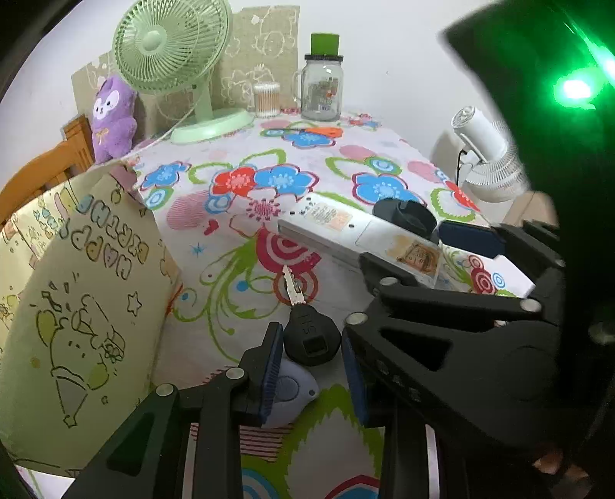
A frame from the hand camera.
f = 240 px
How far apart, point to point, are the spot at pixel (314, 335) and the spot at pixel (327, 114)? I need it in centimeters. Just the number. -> 42.3
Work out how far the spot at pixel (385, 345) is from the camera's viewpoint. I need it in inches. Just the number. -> 2.7
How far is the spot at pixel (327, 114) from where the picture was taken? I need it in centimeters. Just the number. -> 38.3
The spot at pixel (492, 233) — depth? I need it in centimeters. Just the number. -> 10.8
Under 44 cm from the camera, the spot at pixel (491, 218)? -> nope
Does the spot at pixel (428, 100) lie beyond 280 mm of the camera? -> yep
